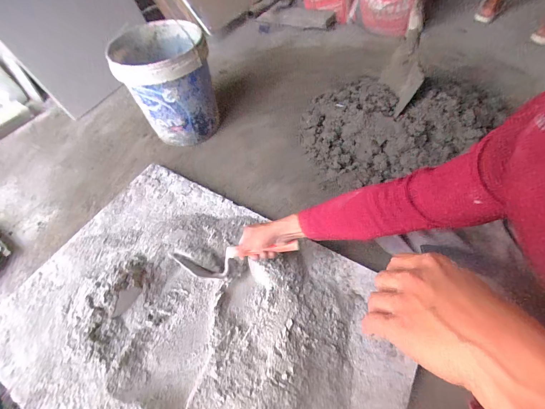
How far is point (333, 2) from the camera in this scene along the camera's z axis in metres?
1.392

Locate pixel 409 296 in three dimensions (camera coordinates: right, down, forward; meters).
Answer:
(0.108, 0.072, 0.213)

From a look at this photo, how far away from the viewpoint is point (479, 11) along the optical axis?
1.304 m

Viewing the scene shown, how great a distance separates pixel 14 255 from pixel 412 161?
1.202 m

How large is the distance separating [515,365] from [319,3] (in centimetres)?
164.1

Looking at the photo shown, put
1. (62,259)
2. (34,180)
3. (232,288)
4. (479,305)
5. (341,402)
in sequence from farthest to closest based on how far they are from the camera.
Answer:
(34,180) → (62,259) → (232,288) → (341,402) → (479,305)

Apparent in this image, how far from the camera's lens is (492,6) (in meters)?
1.304

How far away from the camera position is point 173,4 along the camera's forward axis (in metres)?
1.280

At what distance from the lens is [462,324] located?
176mm

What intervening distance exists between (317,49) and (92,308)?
5.138 feet

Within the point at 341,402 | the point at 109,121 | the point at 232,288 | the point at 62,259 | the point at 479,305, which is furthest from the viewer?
the point at 109,121

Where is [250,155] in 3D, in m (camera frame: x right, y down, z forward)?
(-0.081, -0.178, 0.983)

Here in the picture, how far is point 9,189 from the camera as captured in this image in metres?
0.948

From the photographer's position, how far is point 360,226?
44.2 cm

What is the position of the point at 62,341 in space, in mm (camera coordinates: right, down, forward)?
(-486, 317, 626)

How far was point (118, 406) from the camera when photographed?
529mm

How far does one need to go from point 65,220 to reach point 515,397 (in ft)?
3.522

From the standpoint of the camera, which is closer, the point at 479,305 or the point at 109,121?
the point at 479,305

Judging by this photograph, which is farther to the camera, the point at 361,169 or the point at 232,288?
the point at 361,169

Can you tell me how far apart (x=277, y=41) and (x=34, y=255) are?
4.823 feet

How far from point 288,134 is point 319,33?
82.4 centimetres

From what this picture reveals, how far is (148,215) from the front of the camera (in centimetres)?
81.4

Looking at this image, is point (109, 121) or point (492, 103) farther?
point (109, 121)
